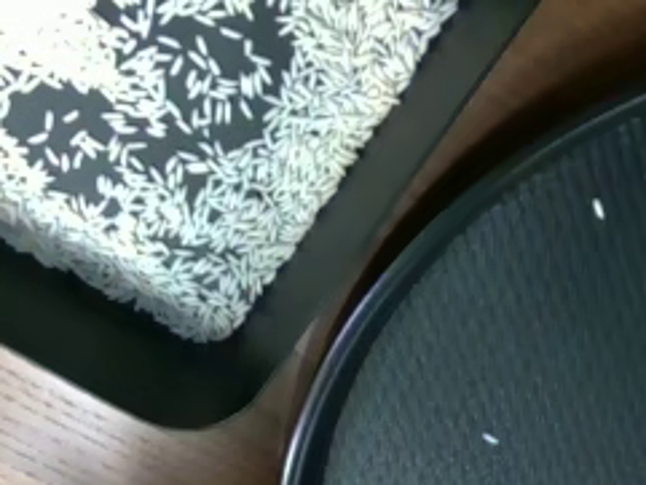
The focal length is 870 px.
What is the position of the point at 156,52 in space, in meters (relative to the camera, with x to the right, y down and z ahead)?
(-0.048, -0.054, 0.251)

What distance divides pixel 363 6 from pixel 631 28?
7.7 cm

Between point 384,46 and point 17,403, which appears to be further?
point 17,403

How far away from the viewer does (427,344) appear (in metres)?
0.281

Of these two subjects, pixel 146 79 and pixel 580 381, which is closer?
pixel 146 79

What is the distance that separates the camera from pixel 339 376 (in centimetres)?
27.7

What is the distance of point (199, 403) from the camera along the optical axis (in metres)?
0.262

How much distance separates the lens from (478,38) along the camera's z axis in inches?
9.73

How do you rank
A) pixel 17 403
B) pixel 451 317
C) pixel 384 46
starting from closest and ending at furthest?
pixel 384 46
pixel 451 317
pixel 17 403

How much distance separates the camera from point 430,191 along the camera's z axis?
0.870 feet

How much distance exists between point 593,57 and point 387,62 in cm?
6.0

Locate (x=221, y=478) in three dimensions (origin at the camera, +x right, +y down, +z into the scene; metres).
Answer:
(-0.036, 0.084, 0.307)

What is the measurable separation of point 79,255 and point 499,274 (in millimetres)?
132

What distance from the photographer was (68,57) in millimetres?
252

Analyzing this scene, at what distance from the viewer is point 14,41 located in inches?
9.88

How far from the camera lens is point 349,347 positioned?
27.1cm

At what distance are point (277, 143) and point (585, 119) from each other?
9.0cm

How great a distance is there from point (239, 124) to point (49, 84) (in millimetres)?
57

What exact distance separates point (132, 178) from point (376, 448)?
121mm

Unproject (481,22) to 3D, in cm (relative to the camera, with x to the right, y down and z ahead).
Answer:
(4.4, -6.1, 24.6)

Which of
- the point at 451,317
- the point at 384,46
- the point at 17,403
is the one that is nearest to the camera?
the point at 384,46

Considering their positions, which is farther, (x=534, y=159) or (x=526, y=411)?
(x=526, y=411)

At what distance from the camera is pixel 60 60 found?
0.828ft
